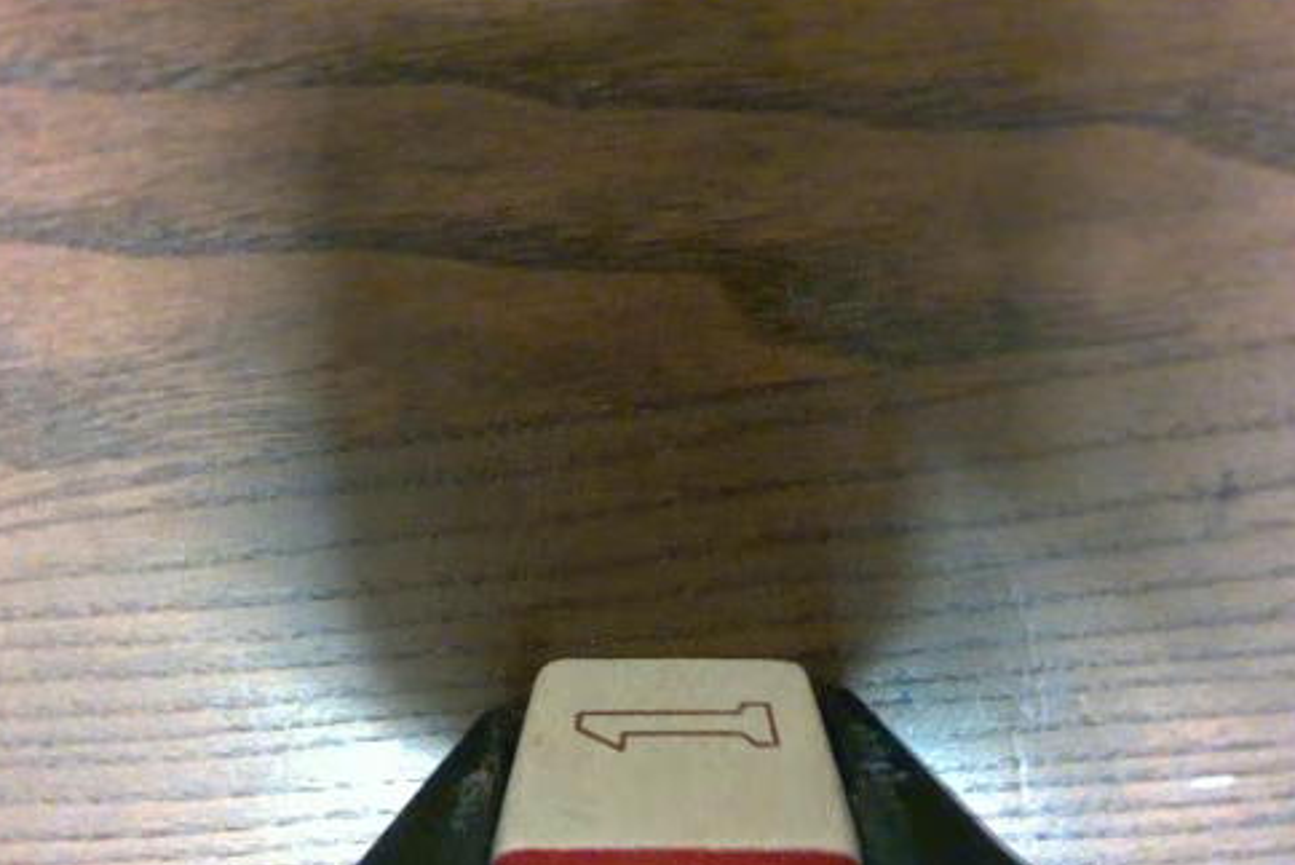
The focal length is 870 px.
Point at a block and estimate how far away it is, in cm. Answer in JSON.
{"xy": [675, 839], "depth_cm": 7.3}
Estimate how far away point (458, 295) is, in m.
0.084
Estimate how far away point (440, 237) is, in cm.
8.2
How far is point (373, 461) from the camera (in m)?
0.089
